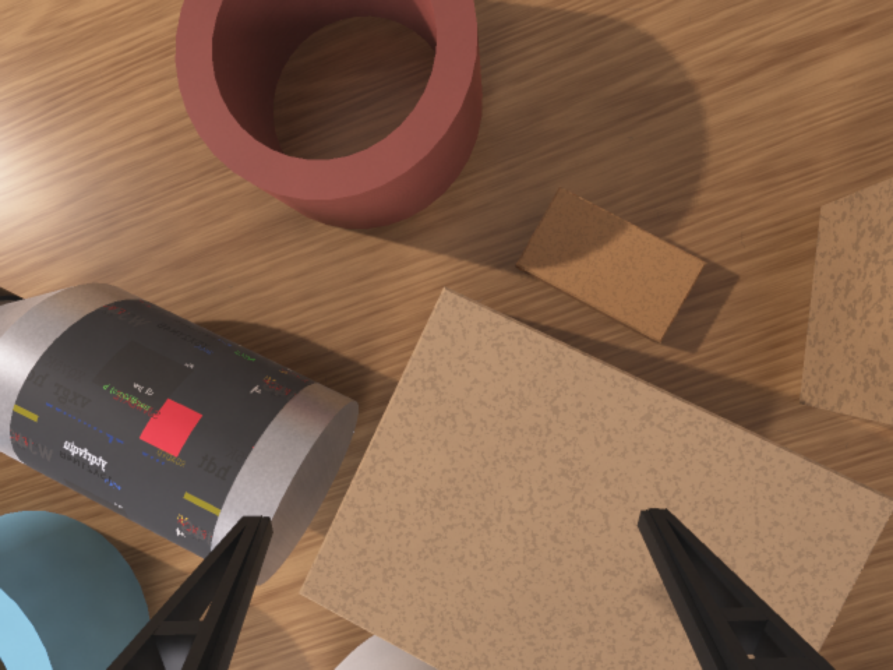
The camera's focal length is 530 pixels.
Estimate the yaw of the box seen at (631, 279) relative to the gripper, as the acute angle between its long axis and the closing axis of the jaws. 30 deg
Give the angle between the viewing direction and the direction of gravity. 6 deg
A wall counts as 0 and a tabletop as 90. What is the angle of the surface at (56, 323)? 50 deg
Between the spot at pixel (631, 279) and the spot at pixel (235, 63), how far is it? 16.7 centimetres
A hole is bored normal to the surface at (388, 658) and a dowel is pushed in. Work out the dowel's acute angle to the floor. 7 deg
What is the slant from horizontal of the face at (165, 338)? 62 deg
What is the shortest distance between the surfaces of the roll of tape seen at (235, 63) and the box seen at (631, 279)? 3.8 centimetres
